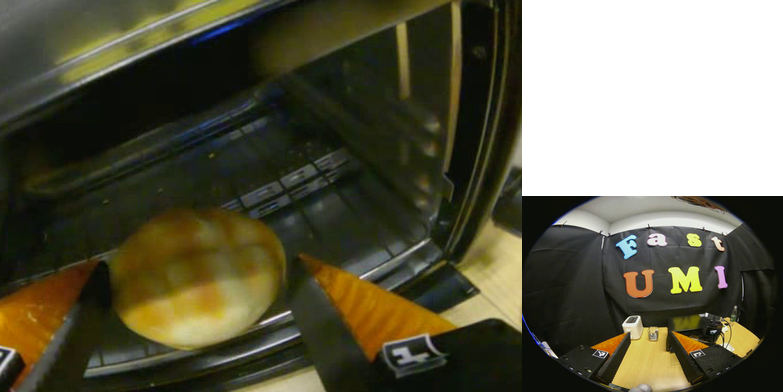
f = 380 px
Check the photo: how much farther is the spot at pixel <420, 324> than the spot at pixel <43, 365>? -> 2.6 centimetres.
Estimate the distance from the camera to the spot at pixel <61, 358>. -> 8.5 centimetres.
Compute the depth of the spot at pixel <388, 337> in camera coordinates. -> 9.7 centimetres.
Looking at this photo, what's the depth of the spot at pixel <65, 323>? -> 9.9 centimetres.
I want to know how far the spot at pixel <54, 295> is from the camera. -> 11.3 centimetres.
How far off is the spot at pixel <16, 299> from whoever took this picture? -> 10.5 centimetres.
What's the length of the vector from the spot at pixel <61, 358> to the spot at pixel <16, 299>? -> 3.7 centimetres.
